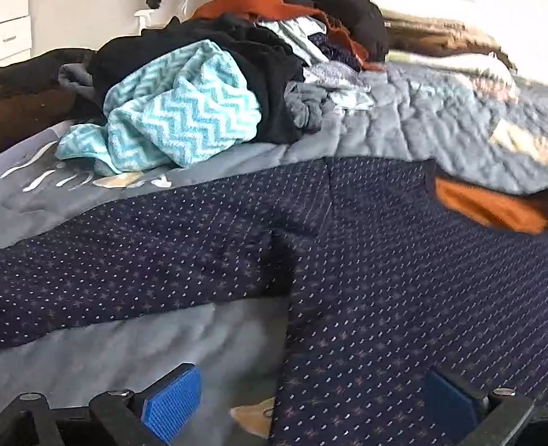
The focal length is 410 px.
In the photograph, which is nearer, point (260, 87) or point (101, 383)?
point (101, 383)

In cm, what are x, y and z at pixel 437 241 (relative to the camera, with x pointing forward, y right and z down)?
(35.3, 14.8, 1.5)

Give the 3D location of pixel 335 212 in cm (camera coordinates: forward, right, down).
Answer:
(37.7, 5.7, -1.0)

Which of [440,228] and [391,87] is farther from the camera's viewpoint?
[391,87]

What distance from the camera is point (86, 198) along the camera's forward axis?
403 millimetres

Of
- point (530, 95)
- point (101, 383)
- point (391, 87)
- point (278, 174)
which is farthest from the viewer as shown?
point (530, 95)

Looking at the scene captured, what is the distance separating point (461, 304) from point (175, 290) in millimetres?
212

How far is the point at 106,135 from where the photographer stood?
0.445 metres

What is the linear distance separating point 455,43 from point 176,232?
1299mm

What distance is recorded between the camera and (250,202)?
37.9 cm

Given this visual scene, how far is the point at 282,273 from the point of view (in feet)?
0.980

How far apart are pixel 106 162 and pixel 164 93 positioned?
3.96 inches

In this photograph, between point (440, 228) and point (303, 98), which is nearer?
point (440, 228)

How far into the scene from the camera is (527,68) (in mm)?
1438

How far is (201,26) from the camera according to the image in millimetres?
711

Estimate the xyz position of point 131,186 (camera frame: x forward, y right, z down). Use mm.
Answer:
(418, -151, -41)

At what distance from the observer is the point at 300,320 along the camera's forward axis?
26.0 cm

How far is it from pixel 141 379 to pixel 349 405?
124 mm

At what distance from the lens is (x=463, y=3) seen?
138.3cm

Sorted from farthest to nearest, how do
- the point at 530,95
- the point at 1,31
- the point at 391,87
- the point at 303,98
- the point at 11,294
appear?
the point at 1,31 → the point at 530,95 → the point at 391,87 → the point at 303,98 → the point at 11,294

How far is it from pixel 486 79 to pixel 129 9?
1576 millimetres

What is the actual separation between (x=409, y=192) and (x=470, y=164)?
0.211 m

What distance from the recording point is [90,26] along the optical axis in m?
1.738
